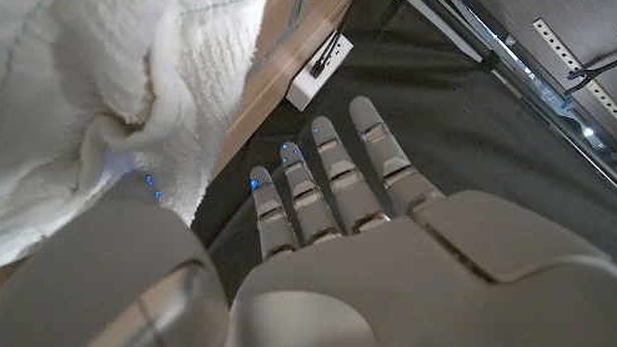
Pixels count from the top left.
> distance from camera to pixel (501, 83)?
Around 0.620 meters.
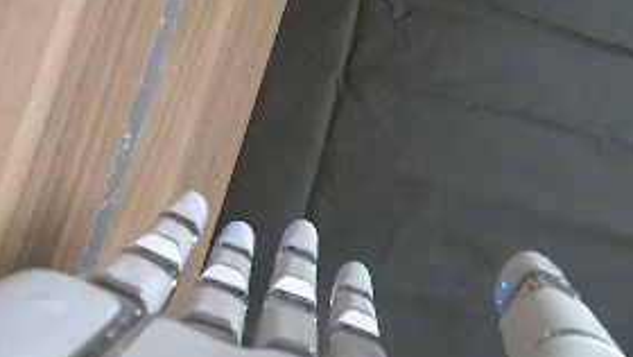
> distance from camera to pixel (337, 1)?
Around 0.539 meters.
